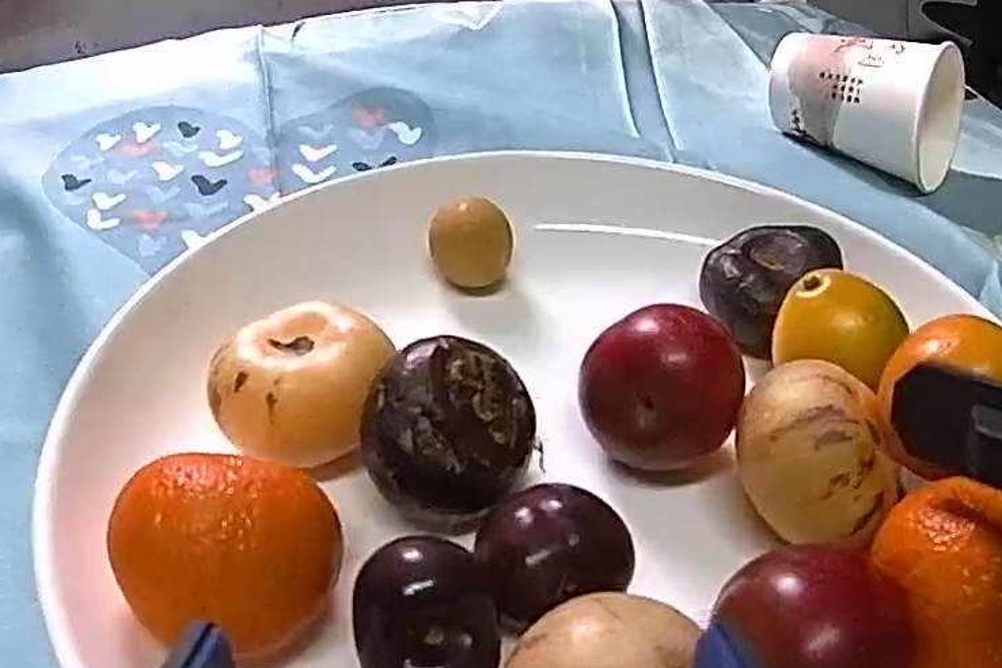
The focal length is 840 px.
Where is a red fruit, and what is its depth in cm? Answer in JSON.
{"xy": [660, 378], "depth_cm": 18.2}
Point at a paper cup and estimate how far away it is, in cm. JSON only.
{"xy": [879, 101], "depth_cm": 31.4}
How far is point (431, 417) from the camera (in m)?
0.173
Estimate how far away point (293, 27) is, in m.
0.465
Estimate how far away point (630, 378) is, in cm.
18.5
